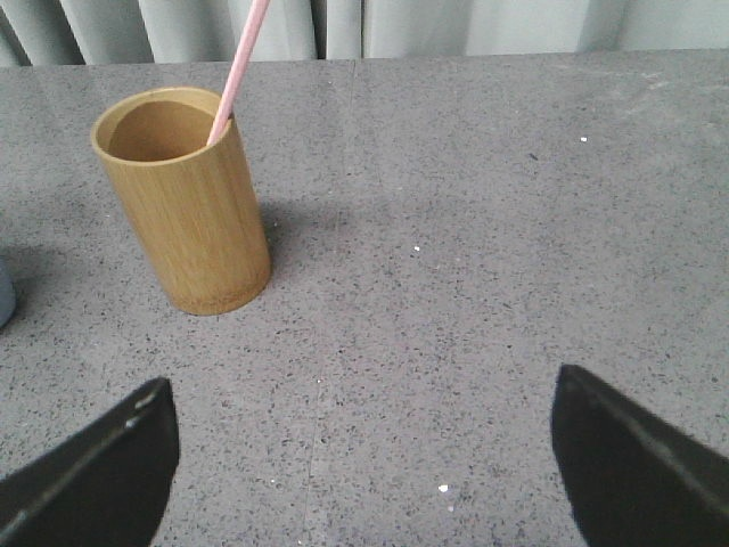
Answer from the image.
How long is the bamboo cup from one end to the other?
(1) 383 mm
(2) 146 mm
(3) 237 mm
2
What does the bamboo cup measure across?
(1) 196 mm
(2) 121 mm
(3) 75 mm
3
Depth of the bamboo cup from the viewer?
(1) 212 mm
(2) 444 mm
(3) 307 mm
3
